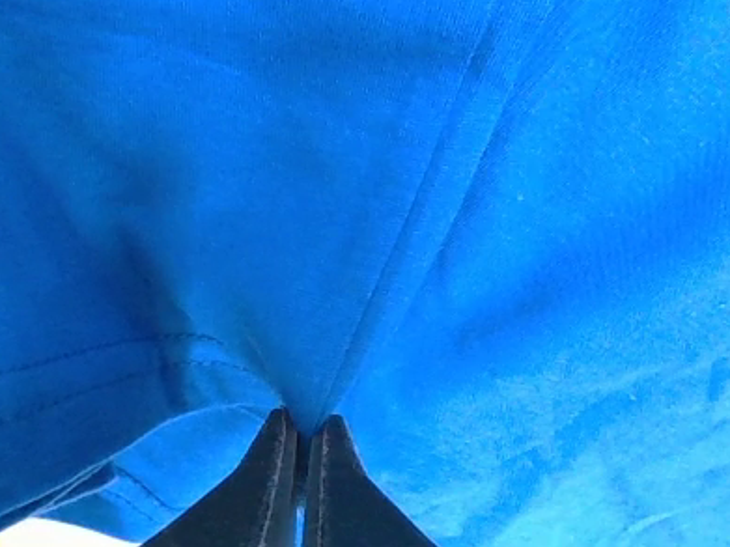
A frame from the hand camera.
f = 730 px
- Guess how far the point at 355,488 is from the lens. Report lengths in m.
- Maybe 0.098 meters.
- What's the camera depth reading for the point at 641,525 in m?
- Depth: 0.206 meters.
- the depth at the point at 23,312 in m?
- Its depth is about 0.133 meters.
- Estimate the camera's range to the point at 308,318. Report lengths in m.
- 0.153 meters, roughly.
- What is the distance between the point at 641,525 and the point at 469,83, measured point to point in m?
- The distance is about 0.144 meters.
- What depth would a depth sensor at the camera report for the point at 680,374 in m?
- Its depth is about 0.172 meters.
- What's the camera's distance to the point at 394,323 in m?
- I'd say 0.158 meters.
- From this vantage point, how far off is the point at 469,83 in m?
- It's roughly 0.128 meters from the lens.
